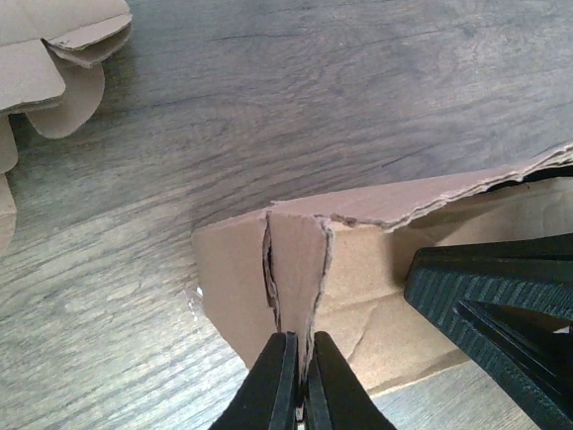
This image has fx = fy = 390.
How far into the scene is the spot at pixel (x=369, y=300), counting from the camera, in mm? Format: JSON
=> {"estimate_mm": 123}
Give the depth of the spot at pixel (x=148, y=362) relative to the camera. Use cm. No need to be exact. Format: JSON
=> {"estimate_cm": 26}
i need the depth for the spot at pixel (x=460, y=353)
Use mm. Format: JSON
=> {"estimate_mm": 137}
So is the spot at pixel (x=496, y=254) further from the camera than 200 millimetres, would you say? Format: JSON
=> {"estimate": false}
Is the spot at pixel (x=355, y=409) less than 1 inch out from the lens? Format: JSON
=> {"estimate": false}
